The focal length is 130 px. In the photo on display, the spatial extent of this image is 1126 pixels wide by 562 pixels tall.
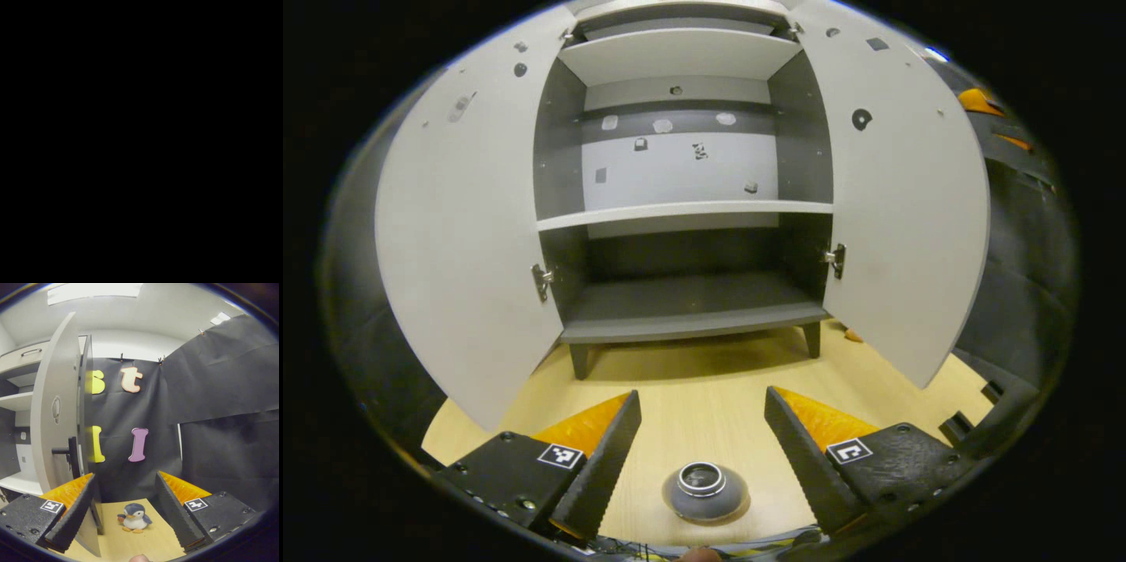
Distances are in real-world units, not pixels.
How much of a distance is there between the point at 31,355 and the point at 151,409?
927mm

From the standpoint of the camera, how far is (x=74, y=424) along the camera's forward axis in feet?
1.042

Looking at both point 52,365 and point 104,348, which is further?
point 104,348

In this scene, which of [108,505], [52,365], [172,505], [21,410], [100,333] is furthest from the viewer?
[100,333]

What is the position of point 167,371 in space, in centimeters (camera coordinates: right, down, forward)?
(26.2, -50.5, 100.1)

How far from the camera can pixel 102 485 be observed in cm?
80.3

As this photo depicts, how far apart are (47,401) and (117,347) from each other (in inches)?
49.87

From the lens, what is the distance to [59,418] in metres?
0.185

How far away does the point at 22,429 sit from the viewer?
46.5 centimetres

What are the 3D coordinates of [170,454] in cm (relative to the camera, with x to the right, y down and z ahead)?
(26.3, 30.2, 98.2)

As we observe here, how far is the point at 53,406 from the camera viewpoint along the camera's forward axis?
0.509 ft

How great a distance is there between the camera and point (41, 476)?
0.102 meters

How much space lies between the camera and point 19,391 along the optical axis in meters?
0.469

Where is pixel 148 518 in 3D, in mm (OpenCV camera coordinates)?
(76, 603, 496)

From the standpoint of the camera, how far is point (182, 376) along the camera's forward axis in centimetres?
82.7

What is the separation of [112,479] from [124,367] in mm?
1079

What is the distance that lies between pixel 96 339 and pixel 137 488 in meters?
1.859

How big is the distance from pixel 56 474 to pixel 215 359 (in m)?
0.857

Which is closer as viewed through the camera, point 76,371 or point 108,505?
point 76,371

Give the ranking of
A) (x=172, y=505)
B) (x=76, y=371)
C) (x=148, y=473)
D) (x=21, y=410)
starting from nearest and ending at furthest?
(x=172, y=505), (x=76, y=371), (x=21, y=410), (x=148, y=473)

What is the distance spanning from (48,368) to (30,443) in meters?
0.632

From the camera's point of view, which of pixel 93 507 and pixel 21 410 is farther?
pixel 21 410

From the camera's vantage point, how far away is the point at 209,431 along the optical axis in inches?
26.58
